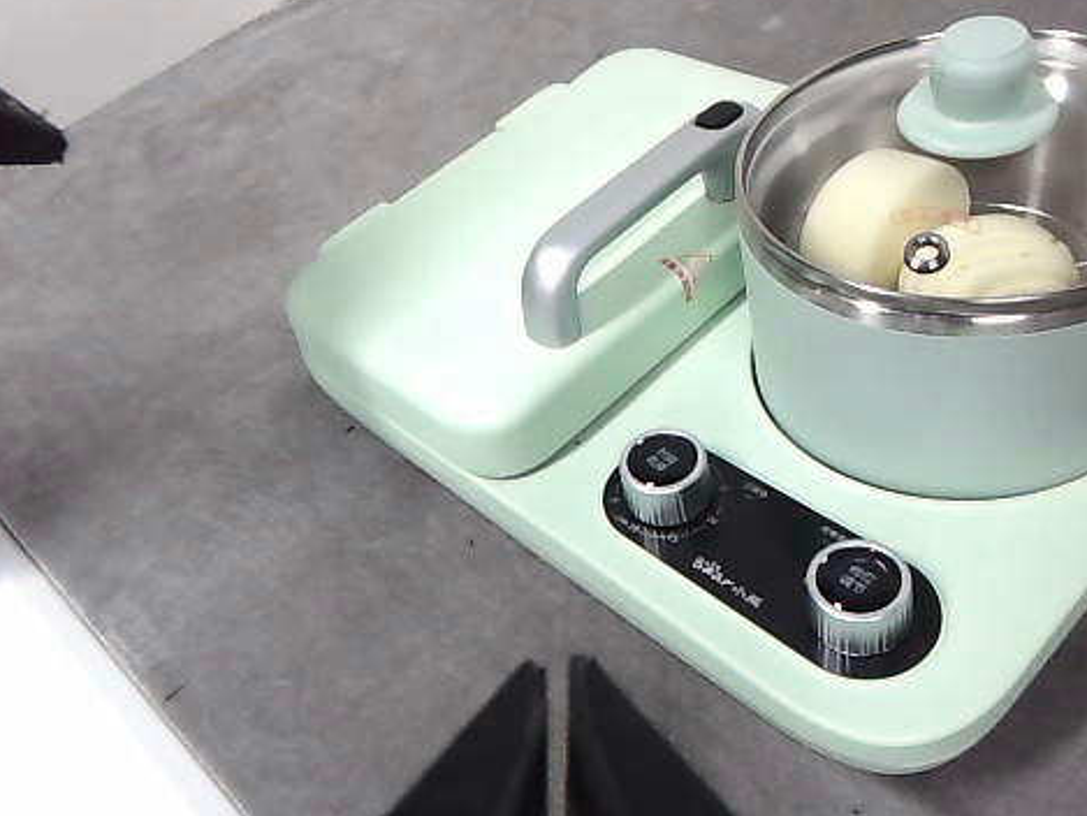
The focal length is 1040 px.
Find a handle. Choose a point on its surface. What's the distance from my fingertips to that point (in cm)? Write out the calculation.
Where the fingertips would meet: pixel (560, 695), depth ~ 12.3 cm
Handle: pixel (705, 144), depth ~ 42.9 cm
Ahead = object depth - fingertip depth = 42.9 - 12.3 = 30.6 cm
Right of the fingertips ~ 6.2 cm
Down from the fingertips ~ -15.2 cm
Straight-line distance = sqrt(ahead**2 + right**2 + down**2) = sqrt(30.6**2 + 6.2**2 + (-15.2)**2) = 34.7 cm
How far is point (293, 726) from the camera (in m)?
0.43
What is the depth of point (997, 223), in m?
0.36
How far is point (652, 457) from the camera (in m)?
0.39
